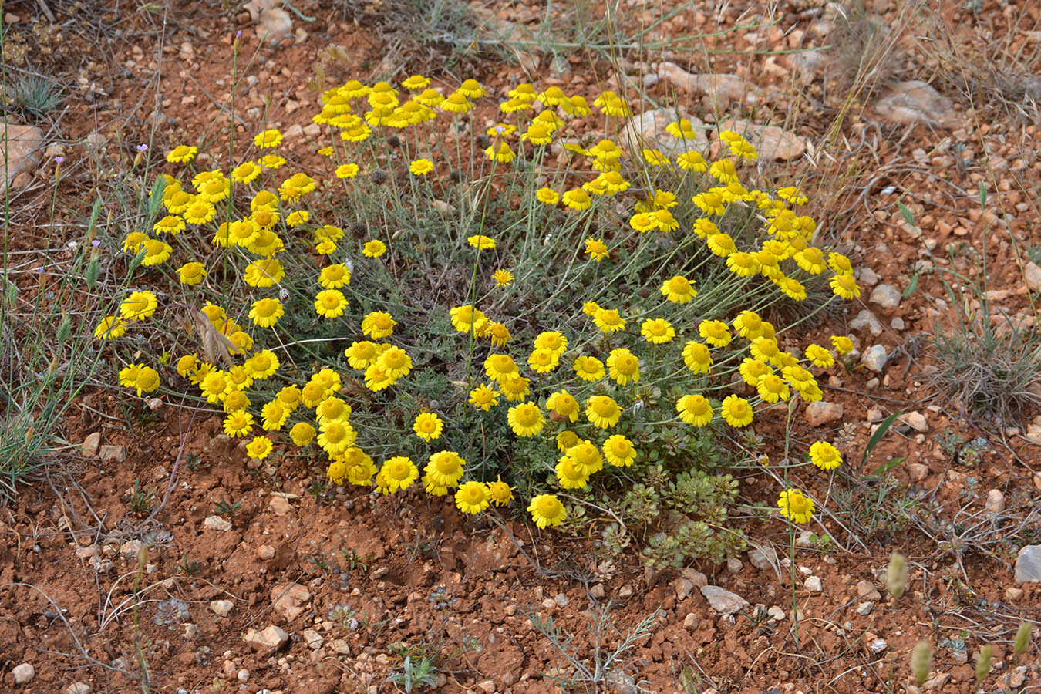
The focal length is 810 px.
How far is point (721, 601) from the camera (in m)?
2.71
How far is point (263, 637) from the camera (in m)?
2.45
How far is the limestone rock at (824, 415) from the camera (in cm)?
339.8
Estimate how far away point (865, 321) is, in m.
3.78
